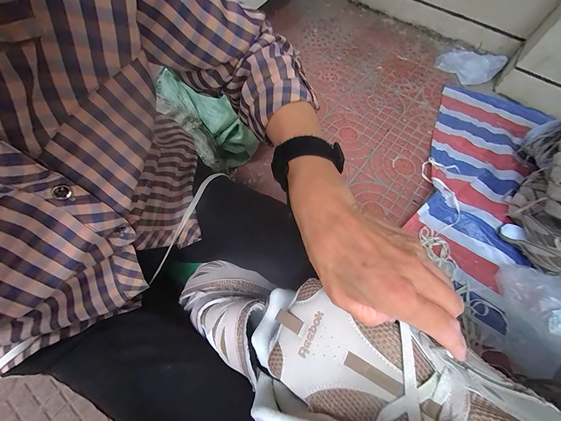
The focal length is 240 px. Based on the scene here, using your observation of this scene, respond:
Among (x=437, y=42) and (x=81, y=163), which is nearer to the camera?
(x=81, y=163)

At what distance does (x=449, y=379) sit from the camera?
0.17 m

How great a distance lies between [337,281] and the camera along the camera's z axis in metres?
0.17

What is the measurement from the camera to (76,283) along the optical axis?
260 millimetres

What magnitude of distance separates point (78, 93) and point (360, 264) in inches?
9.27

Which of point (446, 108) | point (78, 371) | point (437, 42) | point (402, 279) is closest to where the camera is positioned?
point (402, 279)

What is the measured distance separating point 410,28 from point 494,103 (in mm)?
608

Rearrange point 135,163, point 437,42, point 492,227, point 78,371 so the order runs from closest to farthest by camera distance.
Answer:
point 135,163 → point 78,371 → point 492,227 → point 437,42

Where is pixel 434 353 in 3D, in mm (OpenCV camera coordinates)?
(116, 108, 180)

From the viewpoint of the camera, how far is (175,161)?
34.8cm

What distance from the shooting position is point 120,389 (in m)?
0.23

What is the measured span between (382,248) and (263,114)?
0.16 m

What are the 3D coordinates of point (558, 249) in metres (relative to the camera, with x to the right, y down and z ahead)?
(0.740, 0.103, 0.635)

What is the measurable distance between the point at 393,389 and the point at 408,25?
5.313ft

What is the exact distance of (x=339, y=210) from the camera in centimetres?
17.9

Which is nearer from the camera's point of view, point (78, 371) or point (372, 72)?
point (78, 371)

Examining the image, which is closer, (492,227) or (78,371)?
(78,371)

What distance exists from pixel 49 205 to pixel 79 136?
6.0cm

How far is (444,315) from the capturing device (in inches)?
6.27

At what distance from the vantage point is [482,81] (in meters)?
1.01

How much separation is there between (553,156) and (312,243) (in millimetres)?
846

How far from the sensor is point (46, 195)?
0.605 feet

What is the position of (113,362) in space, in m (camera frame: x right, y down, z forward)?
(-0.170, 0.155, 0.243)
